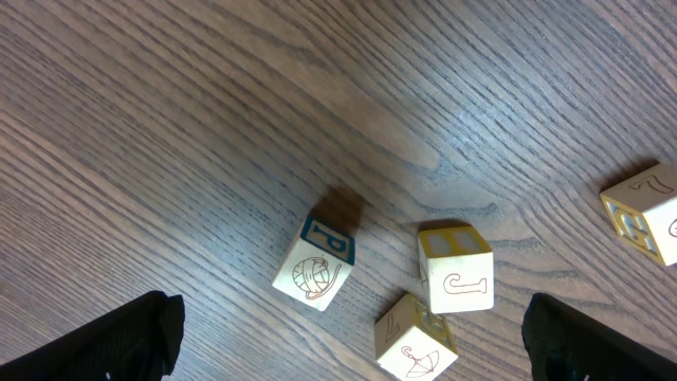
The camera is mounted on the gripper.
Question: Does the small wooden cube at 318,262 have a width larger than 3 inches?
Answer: no

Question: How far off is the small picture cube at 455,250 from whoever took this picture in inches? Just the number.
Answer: 6.3

